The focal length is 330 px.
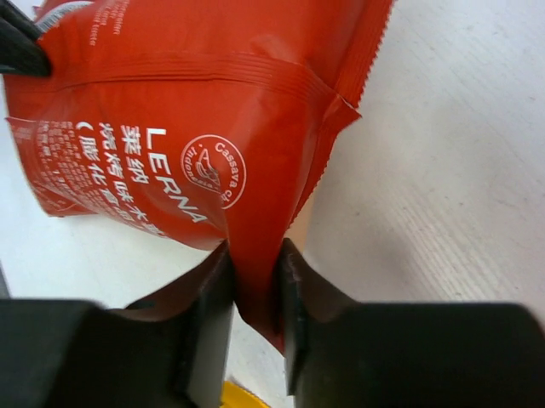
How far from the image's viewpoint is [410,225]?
0.197 m

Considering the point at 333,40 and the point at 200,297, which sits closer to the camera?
the point at 200,297

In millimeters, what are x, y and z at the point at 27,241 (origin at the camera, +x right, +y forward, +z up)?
(-223, 300, -30)

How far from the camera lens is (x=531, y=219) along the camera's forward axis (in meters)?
0.177

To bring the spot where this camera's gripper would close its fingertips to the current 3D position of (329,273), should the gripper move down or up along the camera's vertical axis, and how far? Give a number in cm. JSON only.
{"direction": "down", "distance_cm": 2.4}

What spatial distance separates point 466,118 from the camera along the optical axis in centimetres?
19.4

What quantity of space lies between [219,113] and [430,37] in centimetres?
16.7

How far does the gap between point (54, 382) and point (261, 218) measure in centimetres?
8.7

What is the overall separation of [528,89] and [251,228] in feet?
0.595

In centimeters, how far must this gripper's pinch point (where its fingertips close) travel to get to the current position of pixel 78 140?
9.7

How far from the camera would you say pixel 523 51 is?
18.8 centimetres

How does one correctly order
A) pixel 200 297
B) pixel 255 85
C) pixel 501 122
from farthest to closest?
pixel 501 122, pixel 255 85, pixel 200 297

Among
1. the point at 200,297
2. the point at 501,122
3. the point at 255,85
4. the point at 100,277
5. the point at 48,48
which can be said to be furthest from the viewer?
the point at 100,277

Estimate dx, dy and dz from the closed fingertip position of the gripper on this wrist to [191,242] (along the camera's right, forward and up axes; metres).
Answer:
(-0.036, 0.023, -0.001)

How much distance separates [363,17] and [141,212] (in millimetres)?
128

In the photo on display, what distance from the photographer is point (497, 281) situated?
0.585 ft

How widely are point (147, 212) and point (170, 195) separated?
0.028 metres

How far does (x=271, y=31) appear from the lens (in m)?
0.107

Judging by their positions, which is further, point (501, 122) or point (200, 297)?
point (501, 122)

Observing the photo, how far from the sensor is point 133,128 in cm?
13.2

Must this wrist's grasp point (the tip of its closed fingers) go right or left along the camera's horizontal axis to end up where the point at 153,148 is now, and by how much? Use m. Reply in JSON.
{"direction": "left", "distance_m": 0.040}

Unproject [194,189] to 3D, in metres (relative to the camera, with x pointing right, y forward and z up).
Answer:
(-0.031, 0.131, 0.008)

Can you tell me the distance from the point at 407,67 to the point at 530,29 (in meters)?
0.066

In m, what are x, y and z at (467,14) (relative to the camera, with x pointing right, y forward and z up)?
(0.119, 0.201, 0.119)

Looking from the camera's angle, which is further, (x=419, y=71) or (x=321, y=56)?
(x=419, y=71)

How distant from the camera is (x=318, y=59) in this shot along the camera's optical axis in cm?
10.9

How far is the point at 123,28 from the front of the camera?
0.130 metres
